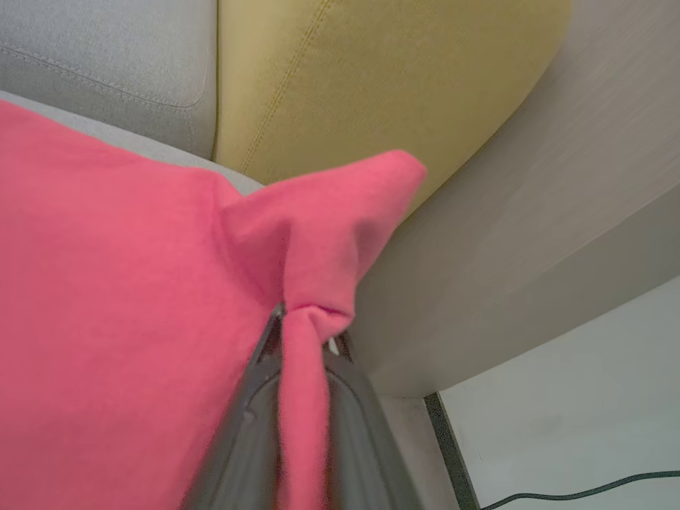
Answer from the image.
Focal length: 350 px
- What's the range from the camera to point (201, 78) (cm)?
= 49.0
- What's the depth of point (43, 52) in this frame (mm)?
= 335
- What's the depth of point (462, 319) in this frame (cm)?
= 49.0
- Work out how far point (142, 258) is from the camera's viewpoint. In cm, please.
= 11.1
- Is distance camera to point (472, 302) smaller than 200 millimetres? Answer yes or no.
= No
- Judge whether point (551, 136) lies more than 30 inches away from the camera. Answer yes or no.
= No
